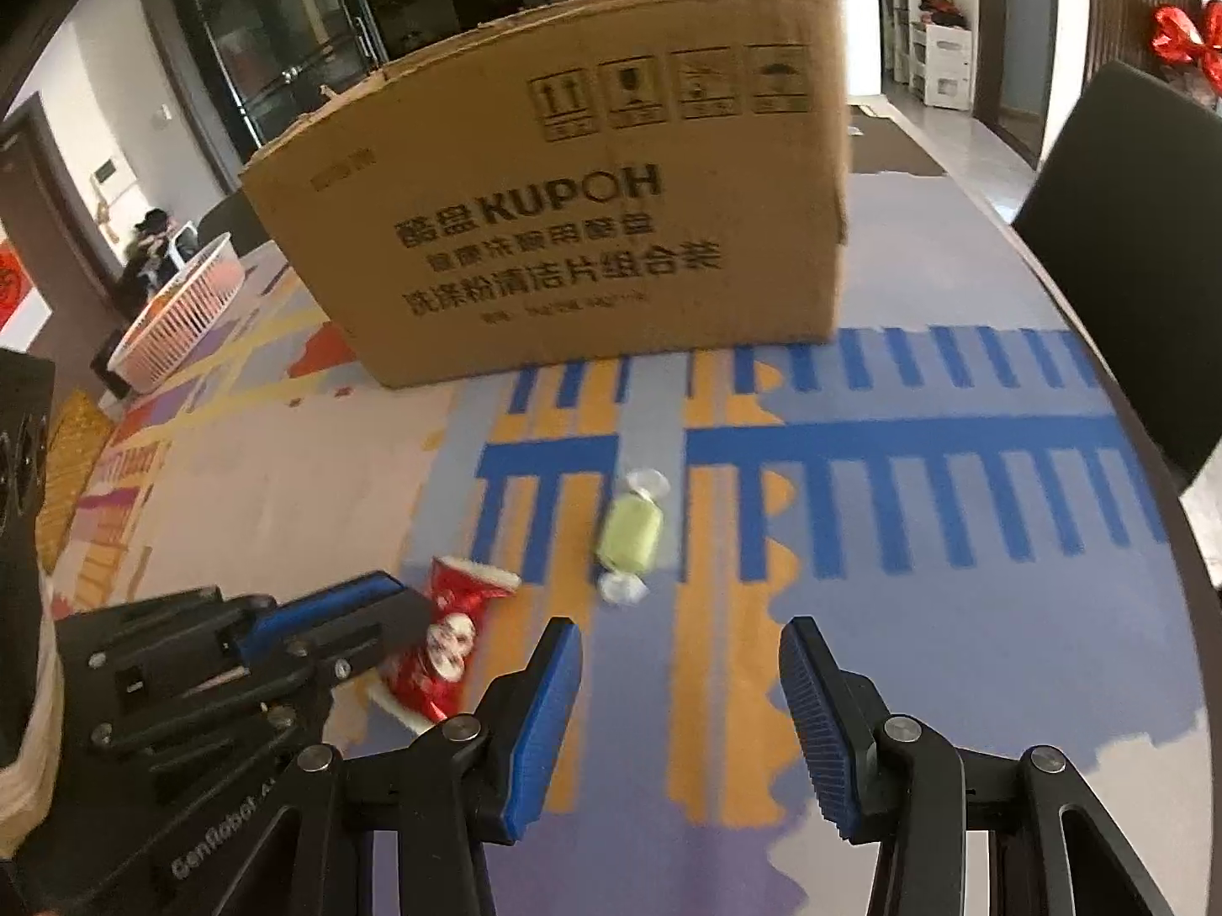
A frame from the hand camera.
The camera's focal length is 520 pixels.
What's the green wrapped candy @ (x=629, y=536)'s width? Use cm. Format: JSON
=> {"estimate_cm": 1.9}
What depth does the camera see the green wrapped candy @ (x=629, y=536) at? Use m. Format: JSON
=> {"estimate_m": 0.166}
